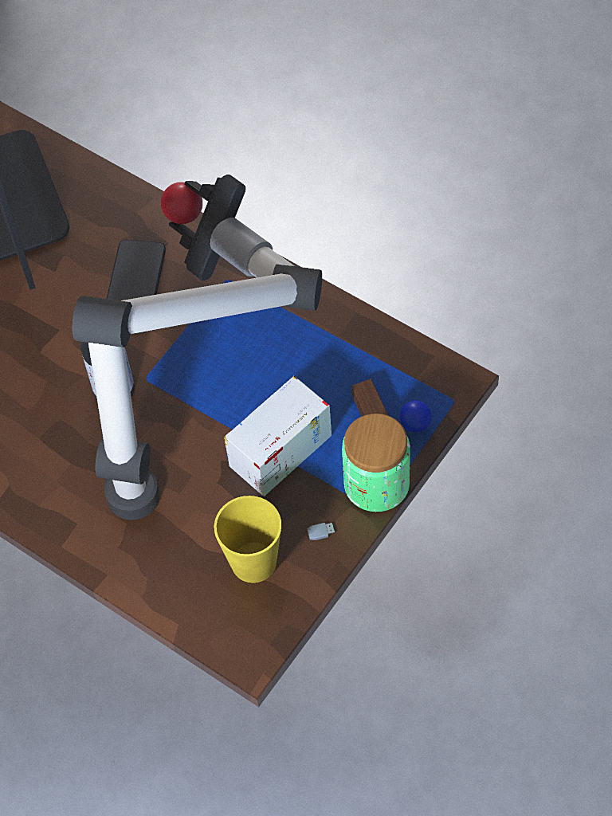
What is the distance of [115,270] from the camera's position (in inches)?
96.59

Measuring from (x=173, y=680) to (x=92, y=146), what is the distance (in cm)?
115.0

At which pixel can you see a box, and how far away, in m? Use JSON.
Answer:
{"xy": [278, 435], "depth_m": 2.217}

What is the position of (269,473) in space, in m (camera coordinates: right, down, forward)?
(-0.047, 0.086, 2.231)

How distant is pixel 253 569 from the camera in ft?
7.065

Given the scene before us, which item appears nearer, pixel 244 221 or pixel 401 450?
pixel 401 450

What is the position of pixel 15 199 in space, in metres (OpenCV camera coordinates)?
(-0.429, -0.308, 2.525)

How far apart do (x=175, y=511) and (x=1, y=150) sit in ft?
2.215

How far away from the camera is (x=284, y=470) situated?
7.415ft

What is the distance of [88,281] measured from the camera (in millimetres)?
2456

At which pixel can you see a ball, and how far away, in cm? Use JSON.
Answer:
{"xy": [415, 416], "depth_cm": 227.0}

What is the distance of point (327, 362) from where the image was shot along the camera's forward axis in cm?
236.6

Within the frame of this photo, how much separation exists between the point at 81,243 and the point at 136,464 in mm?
471

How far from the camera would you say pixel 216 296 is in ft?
6.821

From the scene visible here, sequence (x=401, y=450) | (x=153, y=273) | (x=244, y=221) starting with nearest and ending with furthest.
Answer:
1. (x=401, y=450)
2. (x=153, y=273)
3. (x=244, y=221)

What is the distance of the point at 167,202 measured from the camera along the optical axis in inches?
89.78

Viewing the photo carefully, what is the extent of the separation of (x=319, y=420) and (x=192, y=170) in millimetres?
1238

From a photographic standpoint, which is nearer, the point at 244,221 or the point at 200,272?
the point at 200,272

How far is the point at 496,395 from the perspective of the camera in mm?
3068
